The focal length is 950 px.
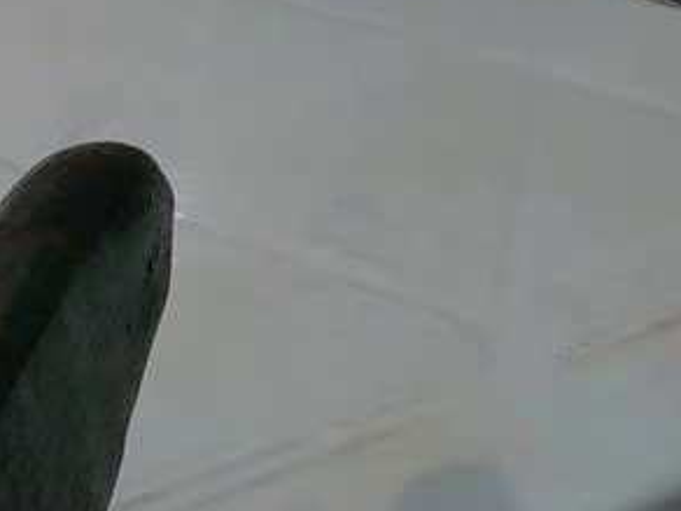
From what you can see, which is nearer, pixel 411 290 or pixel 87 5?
pixel 411 290

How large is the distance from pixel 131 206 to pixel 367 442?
95 mm

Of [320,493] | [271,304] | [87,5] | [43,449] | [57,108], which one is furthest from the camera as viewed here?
[87,5]

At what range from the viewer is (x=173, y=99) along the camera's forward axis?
255mm

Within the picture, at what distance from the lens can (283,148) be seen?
241mm

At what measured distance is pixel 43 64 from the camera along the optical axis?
0.265m

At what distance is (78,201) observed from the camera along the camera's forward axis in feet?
0.279

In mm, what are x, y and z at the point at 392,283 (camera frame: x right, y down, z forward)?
(12, 6, 206)

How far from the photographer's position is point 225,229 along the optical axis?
0.216 meters

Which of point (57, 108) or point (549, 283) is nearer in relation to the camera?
point (549, 283)

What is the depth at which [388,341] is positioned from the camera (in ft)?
0.636

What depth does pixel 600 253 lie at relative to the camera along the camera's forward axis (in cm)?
21.8

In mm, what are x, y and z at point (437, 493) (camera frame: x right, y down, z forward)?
(17, 40, 167)

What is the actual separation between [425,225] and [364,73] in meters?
0.069

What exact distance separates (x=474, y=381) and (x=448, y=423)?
1.2cm

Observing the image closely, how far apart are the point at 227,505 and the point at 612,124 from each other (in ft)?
0.514

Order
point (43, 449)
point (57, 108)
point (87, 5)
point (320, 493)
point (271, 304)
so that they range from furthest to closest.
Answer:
point (87, 5) → point (57, 108) → point (271, 304) → point (320, 493) → point (43, 449)

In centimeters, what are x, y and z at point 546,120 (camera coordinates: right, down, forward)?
(5.8, -3.8, 26.0)

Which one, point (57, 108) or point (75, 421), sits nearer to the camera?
point (75, 421)

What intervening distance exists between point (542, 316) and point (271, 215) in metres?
0.065

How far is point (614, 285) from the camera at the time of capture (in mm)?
209

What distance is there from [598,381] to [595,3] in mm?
178

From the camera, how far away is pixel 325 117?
252 millimetres
